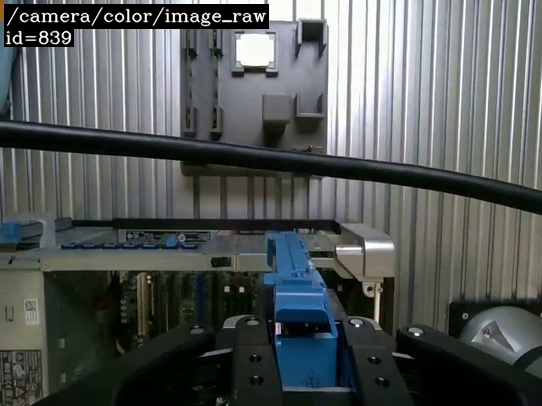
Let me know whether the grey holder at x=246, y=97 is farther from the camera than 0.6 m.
No

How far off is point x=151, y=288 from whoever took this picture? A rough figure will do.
0.47 m

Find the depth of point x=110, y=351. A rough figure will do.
0.46 m

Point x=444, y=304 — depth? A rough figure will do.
0.50 m

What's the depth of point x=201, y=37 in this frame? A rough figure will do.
0.45 m

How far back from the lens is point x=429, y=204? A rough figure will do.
0.49 m

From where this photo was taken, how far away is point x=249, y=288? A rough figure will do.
0.47 m

